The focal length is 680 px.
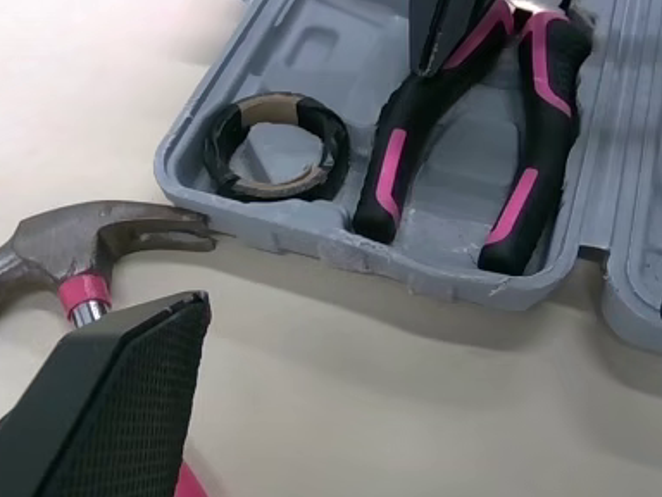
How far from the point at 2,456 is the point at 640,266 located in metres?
0.151

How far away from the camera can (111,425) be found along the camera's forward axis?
0.070 meters

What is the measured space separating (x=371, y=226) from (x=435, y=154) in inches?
1.43

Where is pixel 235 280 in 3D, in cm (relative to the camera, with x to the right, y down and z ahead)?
(-2.7, 0.9, 19.1)

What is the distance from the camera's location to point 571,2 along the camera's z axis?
0.764ft

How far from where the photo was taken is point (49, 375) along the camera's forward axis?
0.072 m

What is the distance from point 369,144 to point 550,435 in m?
0.099

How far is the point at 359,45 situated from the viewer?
0.232m

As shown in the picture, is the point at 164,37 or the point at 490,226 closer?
the point at 490,226

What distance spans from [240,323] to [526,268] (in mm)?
78

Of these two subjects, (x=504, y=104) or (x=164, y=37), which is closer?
(x=504, y=104)

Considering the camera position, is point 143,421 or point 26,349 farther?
point 26,349

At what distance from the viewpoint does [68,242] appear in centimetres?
19.0

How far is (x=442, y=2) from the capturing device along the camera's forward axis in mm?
197

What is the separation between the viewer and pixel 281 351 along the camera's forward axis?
0.178 metres

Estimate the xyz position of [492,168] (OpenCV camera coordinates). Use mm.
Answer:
(47, -24, 199)

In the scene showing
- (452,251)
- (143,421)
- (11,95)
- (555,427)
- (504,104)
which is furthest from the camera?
(11,95)

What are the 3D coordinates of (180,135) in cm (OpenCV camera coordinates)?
(-4.5, -3.3, 20.4)

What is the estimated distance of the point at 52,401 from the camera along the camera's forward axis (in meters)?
0.068

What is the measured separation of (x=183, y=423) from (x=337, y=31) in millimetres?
175

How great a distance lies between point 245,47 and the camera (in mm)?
225

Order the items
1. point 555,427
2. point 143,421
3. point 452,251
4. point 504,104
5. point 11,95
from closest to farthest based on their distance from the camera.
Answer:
point 143,421
point 555,427
point 452,251
point 504,104
point 11,95
